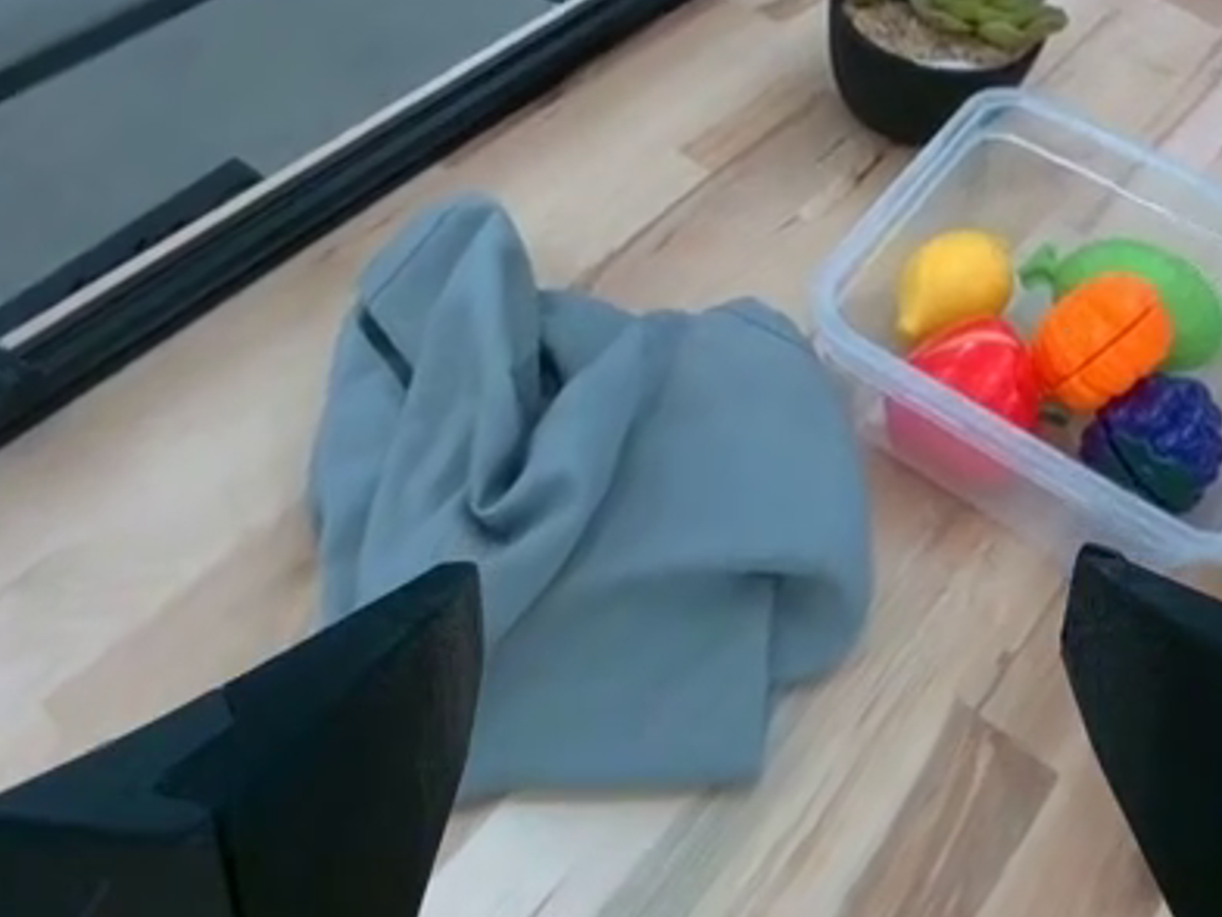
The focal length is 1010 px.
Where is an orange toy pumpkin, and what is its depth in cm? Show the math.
Position in the image: (1105, 338)
Endpoints: (1042, 379), (1159, 301)
Size in the image = √((1159 − 1042)² + (379 − 301)²) = 141 px
Physical size ≈ 5.2 cm
Depth = focal length × physical size / size in the image = 1010 × 5.2 / 141 = 37.2 cm
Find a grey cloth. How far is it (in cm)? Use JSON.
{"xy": [578, 444], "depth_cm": 30.4}
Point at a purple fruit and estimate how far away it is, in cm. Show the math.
Position in the image: (1151, 444)
Endpoints: (1107, 403), (1219, 466)
Size in the image = √((1219 − 1107)² + (466 − 403)²) = 129 px
Physical size ≈ 4.3 cm
Depth = focal length × physical size / size in the image = 1010 × 4.3 / 129 = 33.7 cm
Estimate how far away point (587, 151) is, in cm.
48.0
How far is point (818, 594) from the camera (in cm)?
32.5
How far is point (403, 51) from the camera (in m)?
1.779
